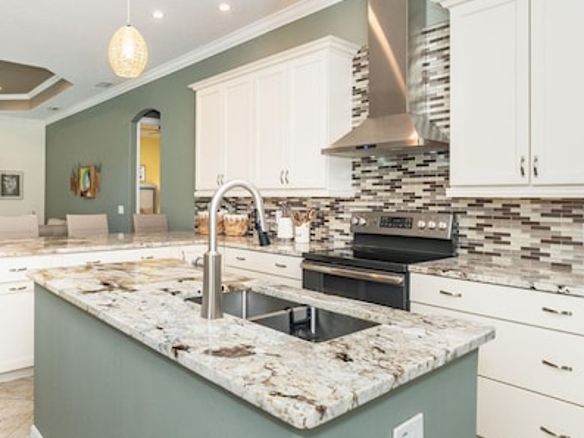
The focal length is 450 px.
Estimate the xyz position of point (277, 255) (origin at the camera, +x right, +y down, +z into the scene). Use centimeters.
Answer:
(-12, 25, 324)

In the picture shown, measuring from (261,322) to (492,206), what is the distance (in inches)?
75.3

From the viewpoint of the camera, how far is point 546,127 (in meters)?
2.39

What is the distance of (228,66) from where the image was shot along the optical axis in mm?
4469

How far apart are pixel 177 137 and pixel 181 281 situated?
12.0ft

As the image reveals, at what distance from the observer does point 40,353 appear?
6.33 feet

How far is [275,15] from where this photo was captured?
391cm

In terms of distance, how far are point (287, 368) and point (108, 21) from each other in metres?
3.97

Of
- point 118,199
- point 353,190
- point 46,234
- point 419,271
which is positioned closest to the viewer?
point 419,271

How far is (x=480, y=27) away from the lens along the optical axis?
2.56m

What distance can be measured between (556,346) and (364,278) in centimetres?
90

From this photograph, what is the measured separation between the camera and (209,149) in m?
4.26

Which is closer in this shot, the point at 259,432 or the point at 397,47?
the point at 259,432

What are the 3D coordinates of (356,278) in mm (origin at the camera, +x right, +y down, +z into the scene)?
(348, 334, 2649)

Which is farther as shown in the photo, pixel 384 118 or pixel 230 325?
pixel 384 118

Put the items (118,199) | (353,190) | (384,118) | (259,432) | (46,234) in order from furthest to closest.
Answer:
(118,199), (46,234), (353,190), (384,118), (259,432)

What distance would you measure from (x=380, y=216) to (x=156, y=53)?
3165mm

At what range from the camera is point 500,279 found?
7.22 feet

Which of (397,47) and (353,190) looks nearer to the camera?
(397,47)

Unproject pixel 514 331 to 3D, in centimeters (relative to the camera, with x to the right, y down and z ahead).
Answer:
(97, 50, 219)

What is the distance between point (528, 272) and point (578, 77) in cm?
95

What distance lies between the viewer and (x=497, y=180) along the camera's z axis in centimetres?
254

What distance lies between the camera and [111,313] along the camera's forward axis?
4.11ft
